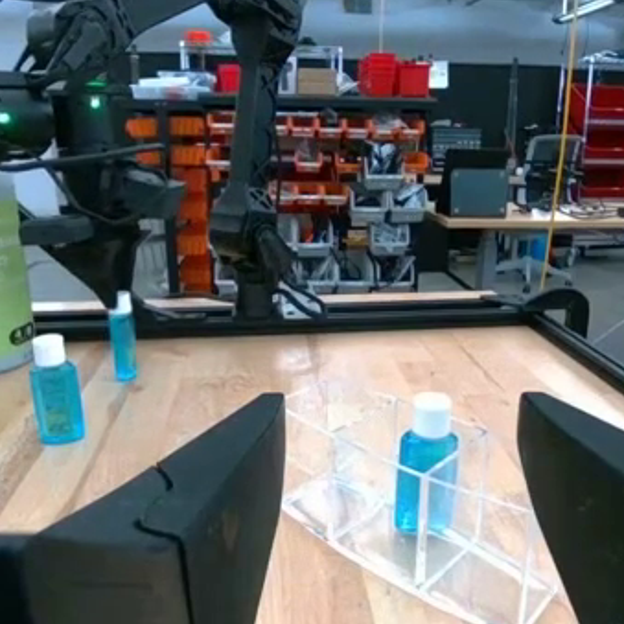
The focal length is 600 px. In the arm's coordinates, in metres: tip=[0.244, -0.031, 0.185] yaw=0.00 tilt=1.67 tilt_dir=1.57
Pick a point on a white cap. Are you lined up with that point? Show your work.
White cap: pixel (429, 404)
Going straight down, the gripper lands: below the picture
Gap right in the picture: about 0.040 m
Gap up in the picture: about 0.224 m
Picture right, in the arm's axes = (cos(yaw), sin(yaw)) = (cos(0.00), sin(0.00)) = (1.000, 0.000)
Picture up, in the arm's axes = (-sin(yaw), cos(yaw)) = (0.000, 1.000)
Move = gap right * picture right + gap up * picture up = 0.040 * (1.000, 0.000) + 0.224 * (0.000, 1.000) = (0.040, 0.224) m
Goal = tip + move = (0.244, -0.031) + (0.040, 0.224) = (0.284, 0.193) m
Distance to move = sqrt(0.040^2 + 0.224^2) = 0.228 m
Lined up (within 0.02 m)? 0.228 >= 0.02, so no
